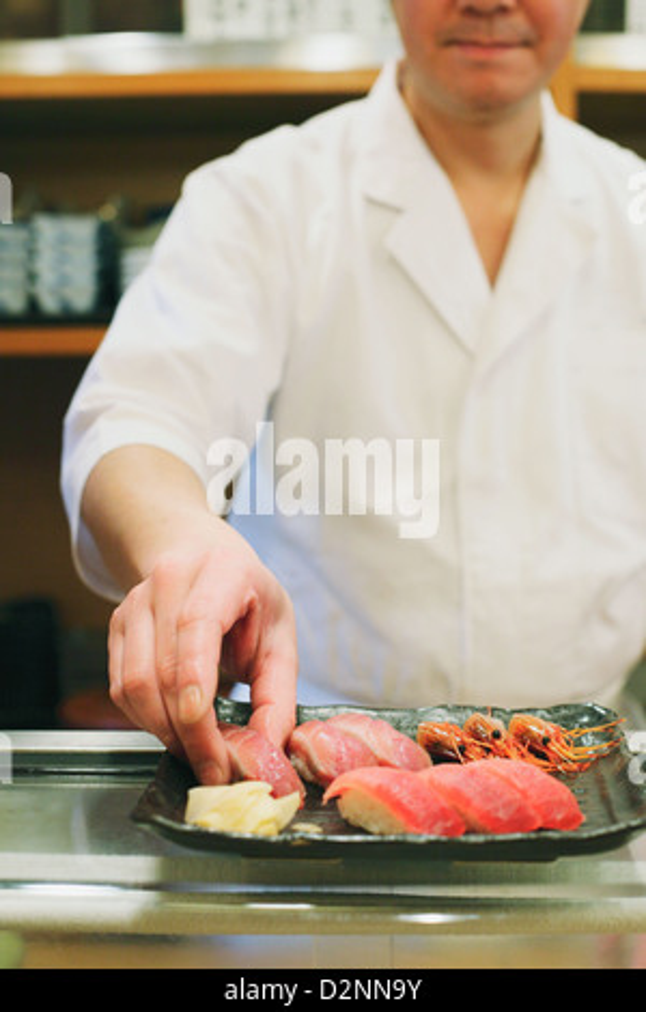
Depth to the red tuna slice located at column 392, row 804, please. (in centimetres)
approximately 84.3 centimetres
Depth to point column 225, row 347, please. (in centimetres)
approximately 120.8 centimetres
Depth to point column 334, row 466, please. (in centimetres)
approximately 125.2 centimetres
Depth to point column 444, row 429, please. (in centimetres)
approximately 126.3 centimetres
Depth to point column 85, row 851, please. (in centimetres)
approximately 85.2 centimetres
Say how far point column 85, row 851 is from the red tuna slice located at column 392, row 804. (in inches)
approximately 5.8 inches
